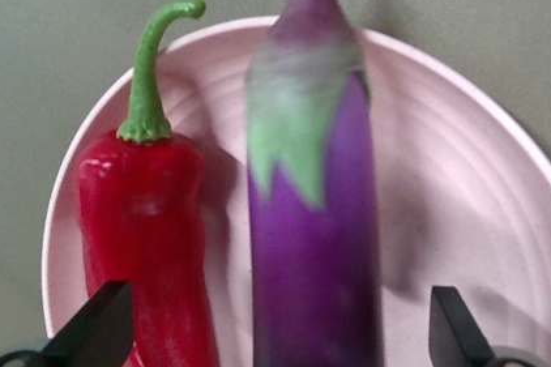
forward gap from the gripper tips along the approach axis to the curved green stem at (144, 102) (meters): 0.008
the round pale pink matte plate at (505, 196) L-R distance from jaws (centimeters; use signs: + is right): 6.7
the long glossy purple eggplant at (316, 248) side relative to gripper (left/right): right
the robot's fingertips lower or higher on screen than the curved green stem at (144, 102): lower
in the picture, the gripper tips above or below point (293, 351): above
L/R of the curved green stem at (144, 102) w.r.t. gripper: left
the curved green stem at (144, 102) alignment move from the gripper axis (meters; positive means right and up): (-0.045, 0.069)
